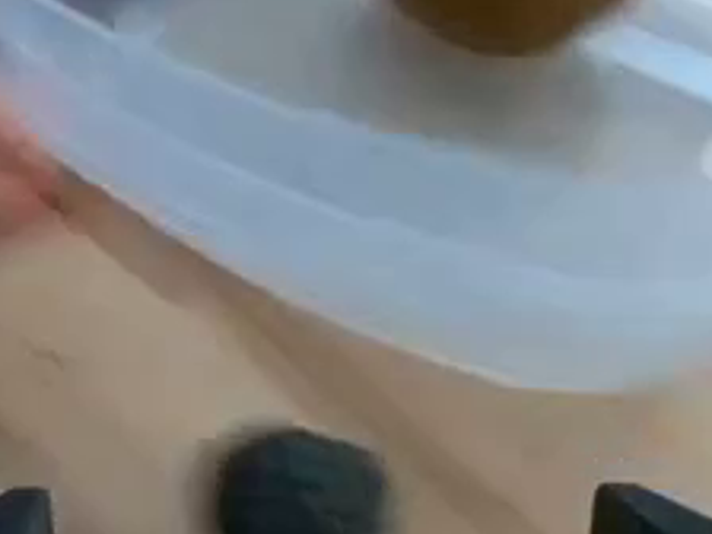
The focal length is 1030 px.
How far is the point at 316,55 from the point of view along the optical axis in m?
0.232

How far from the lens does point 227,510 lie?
0.136 meters

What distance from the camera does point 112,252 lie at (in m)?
0.190

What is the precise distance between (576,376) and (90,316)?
8.3 centimetres

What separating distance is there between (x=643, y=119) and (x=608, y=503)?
0.127 metres

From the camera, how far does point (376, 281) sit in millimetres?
183

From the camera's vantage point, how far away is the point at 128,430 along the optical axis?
6.42 inches

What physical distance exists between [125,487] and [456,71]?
11.8 centimetres

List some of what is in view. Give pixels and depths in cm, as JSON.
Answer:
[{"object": "small dark berry", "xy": [300, 510], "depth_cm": 13.6}]

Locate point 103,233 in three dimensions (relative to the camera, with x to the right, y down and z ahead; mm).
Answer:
(-48, -6, 194)

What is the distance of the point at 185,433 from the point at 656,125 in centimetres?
11.3

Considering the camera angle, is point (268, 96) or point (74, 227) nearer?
point (74, 227)

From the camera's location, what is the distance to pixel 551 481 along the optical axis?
0.518 ft

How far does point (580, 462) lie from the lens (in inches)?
6.30

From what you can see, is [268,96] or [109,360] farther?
[268,96]

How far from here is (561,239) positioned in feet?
0.634

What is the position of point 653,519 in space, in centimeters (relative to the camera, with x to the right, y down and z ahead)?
(2.7, 2.3, 9.7)

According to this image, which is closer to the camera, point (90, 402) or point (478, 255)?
point (90, 402)
